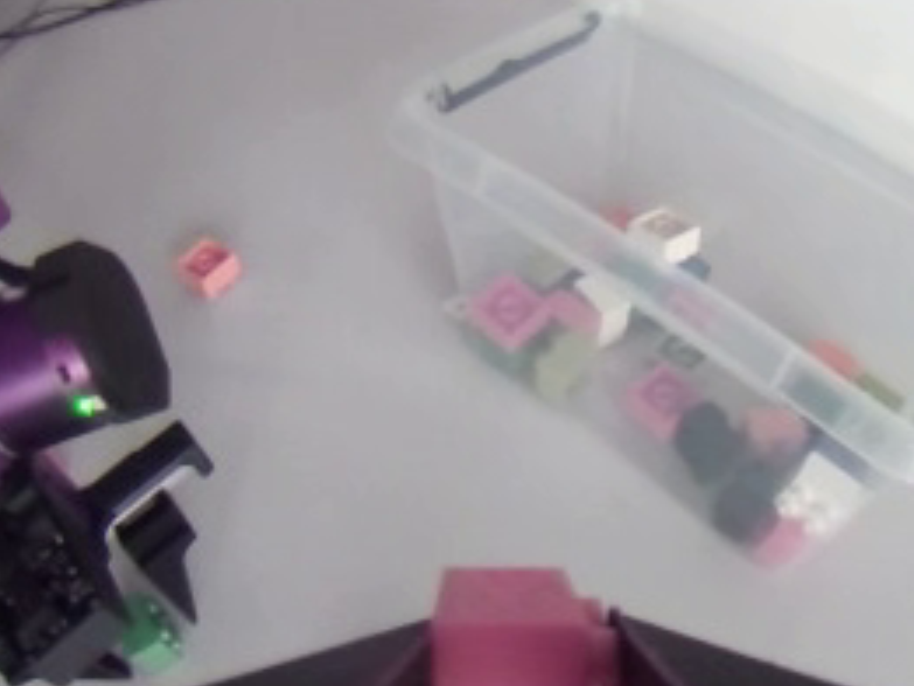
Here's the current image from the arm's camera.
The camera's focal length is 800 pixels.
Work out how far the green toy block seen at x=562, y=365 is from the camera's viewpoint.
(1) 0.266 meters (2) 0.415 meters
2
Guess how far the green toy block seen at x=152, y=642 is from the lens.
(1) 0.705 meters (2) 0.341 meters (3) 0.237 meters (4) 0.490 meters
2
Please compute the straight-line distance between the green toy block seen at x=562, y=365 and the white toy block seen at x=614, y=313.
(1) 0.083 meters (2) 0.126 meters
1
